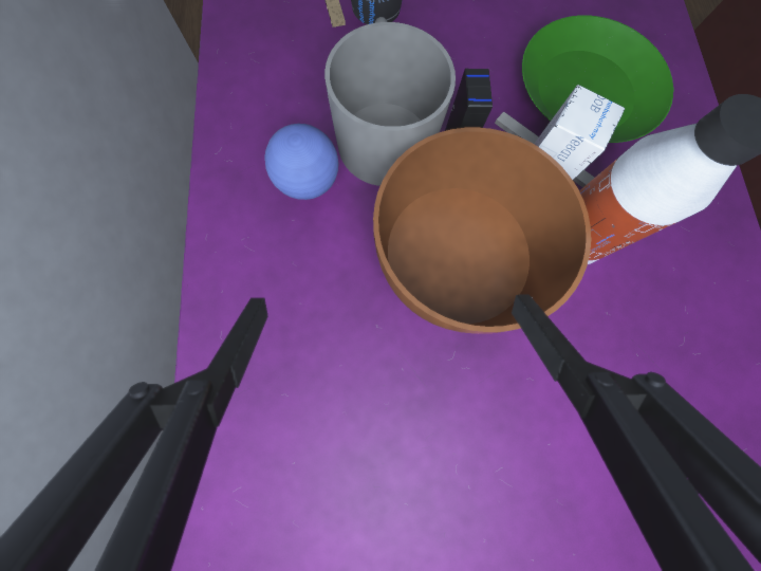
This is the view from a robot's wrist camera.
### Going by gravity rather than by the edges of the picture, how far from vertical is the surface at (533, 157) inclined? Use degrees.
~2°.

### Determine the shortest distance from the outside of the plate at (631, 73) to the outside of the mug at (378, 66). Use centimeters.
~9 centimetres.

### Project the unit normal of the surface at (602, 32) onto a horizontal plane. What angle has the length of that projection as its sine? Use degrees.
~38°.

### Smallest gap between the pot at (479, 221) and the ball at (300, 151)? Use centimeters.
~5 centimetres.

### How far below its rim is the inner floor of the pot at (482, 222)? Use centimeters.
~6 centimetres.

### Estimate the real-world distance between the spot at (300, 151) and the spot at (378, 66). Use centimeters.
~10 centimetres.

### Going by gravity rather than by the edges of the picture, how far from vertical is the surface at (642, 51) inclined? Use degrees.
~50°.

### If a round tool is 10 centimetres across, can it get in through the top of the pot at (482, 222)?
Yep.

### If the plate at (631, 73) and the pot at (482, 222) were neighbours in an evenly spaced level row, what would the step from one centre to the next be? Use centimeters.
~21 centimetres.

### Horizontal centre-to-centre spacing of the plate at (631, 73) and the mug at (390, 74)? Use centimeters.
~20 centimetres.

